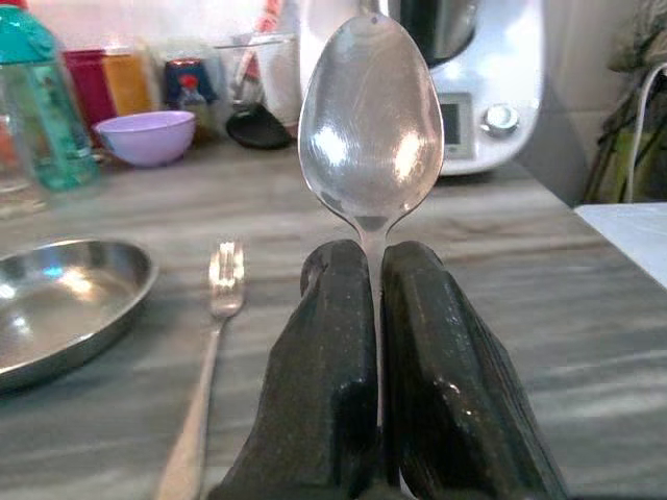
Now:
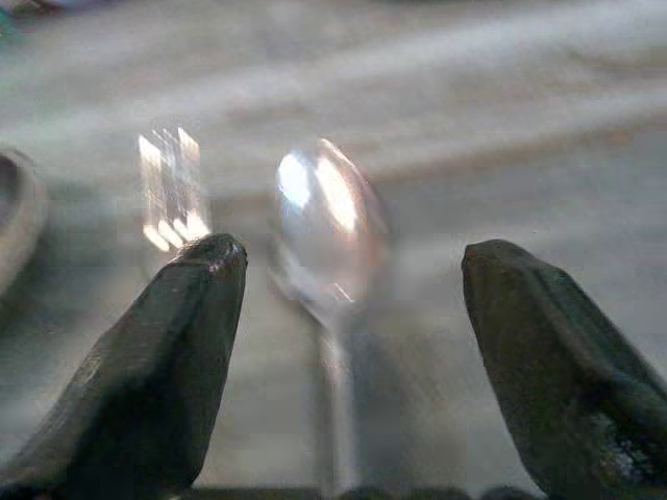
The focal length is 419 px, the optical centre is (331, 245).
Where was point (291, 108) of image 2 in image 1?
[292, 238]
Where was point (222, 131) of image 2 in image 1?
[249, 246]
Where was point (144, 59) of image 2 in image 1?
[193, 202]
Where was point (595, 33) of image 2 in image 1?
[469, 214]
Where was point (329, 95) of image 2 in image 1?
[316, 232]
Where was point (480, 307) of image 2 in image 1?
on the gripper
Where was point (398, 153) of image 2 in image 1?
hidden
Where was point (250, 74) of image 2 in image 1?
[267, 217]
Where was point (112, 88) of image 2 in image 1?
[172, 217]
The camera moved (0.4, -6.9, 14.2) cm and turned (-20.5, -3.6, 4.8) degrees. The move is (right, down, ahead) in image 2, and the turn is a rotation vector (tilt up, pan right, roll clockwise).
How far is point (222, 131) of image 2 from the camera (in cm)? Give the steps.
Match in image 1: (249, 246)
Lens distortion: small
Without the rotation = (249, 246) rotated by (20.5, 3.6, -4.8) degrees = (266, 97)
Shift in x = 266 - 222 = 44 px
Pixels from centre = 266 - 331 = -65 px
Depth = (focal length * move right - pixels from centre * move ahead) / shift = (419 * 0.4 - (-65) * 14.2) / 44 = (167.6 - (-923)) / 44 = 1090.6 / 44 = 24.8 cm
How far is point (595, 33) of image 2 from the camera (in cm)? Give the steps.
Match in image 1: (469, 214)
Lens distortion: small
Without the rotation = (469, 214) rotated by (20.5, 3.6, -4.8) degrees = (505, 34)
Shift in x = 505 - 595 = -90 px
Pixels from centre = 505 - 331 = 174 px
Depth = (focal length * move right - pixels from centre * move ahead) / shift = (419 * 0.4 - 174 * 14.2) / (-90) = (167.6 - 2470.8) / (-90) = -2303.2 / (-90) = 25.6 cm
